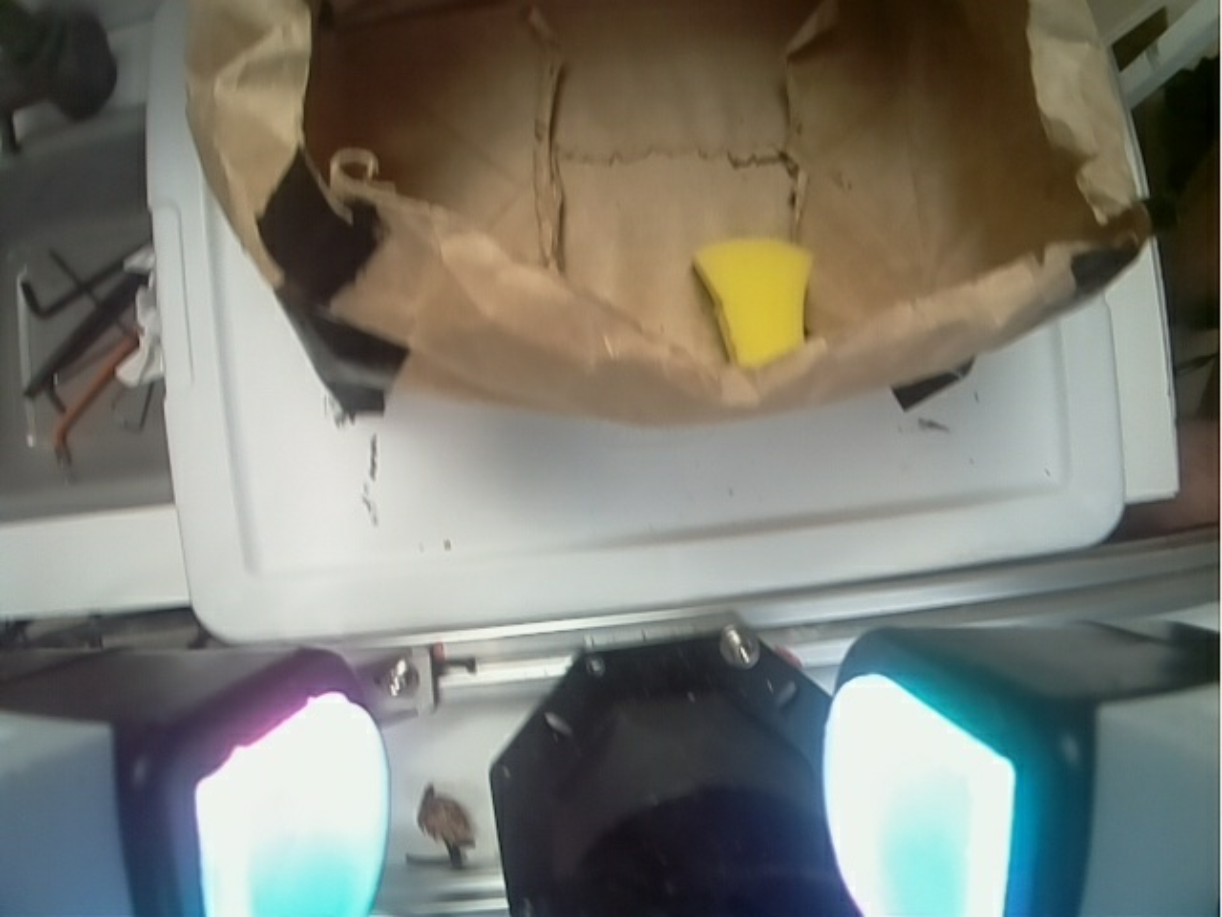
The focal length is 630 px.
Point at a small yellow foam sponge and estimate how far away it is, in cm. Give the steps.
Pixel: (757, 277)
Edges: (716, 312), (807, 278)
Apparent size = sqrt((807 - 716)**2 + (312 - 278)**2) = 97 px
True size ~ 3.7 cm
Distance from the camera = focal length * true size / apparent size = 630 * 3.7 / 97 = 24.0 cm
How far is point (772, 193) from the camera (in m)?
0.273
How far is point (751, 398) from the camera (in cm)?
13.8
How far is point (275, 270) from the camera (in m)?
0.150
